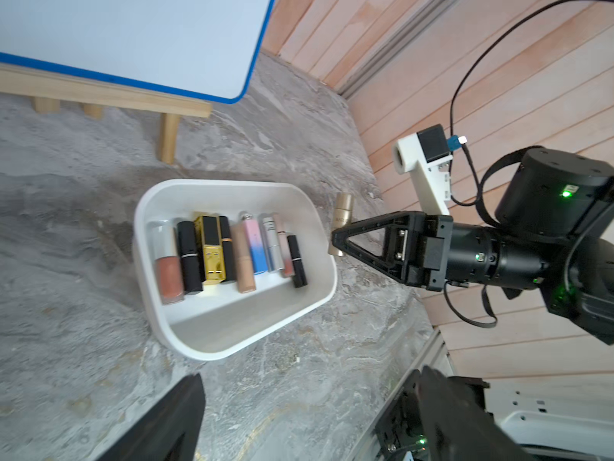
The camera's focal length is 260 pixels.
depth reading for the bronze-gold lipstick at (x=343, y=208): 27.0 centimetres
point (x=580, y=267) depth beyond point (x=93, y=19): 3.7 centimetres
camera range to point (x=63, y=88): 18.7 centimetres
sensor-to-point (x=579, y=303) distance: 21.2 centimetres
